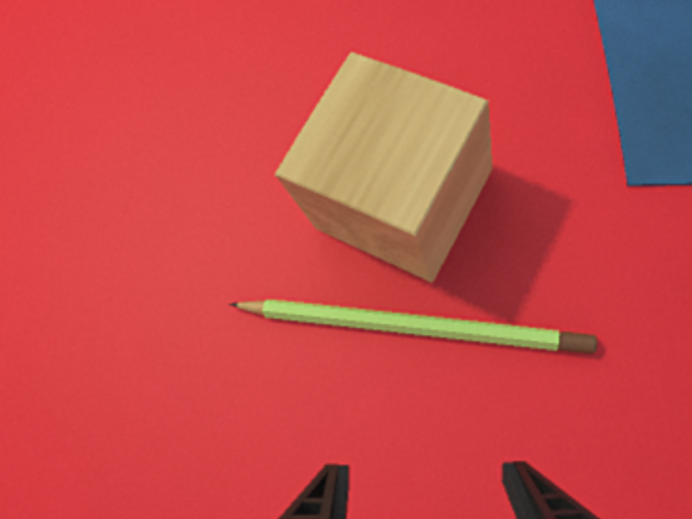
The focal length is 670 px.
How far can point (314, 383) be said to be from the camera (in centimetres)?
25.8

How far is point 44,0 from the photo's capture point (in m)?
0.372

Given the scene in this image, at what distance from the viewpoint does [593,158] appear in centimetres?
26.2

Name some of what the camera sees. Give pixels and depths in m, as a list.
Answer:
- block (391,163): 0.220 m
- pencil (424,325): 0.249 m

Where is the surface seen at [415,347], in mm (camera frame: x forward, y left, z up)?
(254, -26, -33)

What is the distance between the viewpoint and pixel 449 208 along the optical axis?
0.234 meters

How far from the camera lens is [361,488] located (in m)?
0.241

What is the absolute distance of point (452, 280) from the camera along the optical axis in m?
0.259

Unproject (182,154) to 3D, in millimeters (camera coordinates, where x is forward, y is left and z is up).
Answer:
(307, 76, 50)

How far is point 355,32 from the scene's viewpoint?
0.307 metres

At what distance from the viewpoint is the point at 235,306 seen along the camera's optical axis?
271mm
